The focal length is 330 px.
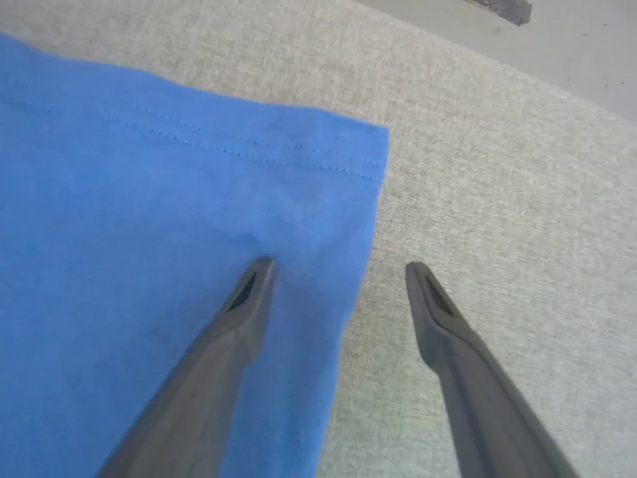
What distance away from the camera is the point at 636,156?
15.7 cm

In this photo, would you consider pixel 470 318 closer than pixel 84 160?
No

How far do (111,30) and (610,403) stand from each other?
0.25m

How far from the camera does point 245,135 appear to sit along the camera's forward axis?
0.359ft

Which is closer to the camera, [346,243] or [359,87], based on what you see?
[346,243]

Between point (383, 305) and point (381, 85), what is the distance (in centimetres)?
8.7

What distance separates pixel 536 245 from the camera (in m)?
0.14

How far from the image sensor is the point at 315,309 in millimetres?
105

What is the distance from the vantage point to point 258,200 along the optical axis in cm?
10.7

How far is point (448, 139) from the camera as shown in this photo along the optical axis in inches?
5.25

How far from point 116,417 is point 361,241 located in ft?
0.29

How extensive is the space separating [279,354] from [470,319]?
75mm

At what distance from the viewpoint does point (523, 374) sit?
5.10 inches

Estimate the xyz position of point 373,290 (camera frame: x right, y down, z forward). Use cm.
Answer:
(2.0, 1.9, 11.9)

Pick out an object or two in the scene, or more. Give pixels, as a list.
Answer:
- pale smooth floor [632,67]

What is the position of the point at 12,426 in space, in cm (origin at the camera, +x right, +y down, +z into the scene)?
(-8.3, 5.1, 8.6)

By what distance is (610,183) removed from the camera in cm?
15.0
